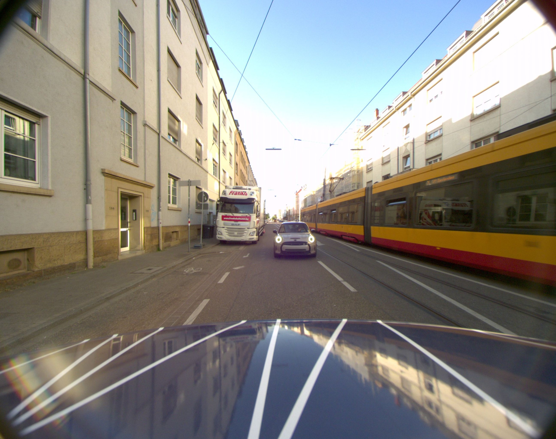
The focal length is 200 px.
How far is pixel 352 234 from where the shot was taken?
1184 centimetres

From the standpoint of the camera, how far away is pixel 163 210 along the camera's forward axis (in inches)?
379

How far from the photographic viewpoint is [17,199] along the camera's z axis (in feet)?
13.2

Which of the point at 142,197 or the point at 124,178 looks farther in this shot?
the point at 142,197

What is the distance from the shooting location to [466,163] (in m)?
5.05

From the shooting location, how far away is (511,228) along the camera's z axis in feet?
13.3

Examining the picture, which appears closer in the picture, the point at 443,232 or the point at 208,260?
the point at 443,232

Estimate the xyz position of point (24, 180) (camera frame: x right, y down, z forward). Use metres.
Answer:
(-5.96, -0.97, 4.58)

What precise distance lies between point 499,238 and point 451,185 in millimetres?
1801

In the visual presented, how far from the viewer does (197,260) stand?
808 cm

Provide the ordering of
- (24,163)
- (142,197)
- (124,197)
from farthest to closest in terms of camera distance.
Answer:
(142,197) > (124,197) > (24,163)

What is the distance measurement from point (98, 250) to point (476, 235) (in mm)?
10374

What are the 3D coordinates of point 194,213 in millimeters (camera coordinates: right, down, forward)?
(-5856, -578, 13480)

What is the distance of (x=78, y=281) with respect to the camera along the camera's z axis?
16.1 ft

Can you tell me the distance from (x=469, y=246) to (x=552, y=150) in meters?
2.35

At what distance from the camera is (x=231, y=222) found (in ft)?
37.4

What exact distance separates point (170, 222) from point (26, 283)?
20.4 feet

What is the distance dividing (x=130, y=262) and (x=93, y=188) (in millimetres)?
2807

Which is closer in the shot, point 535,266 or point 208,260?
point 535,266

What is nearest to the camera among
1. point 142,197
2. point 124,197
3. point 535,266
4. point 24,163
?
point 535,266

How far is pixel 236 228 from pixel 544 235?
35.5ft

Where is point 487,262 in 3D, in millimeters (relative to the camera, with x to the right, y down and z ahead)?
(4795, 942, 4501)

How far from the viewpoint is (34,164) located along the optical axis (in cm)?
450
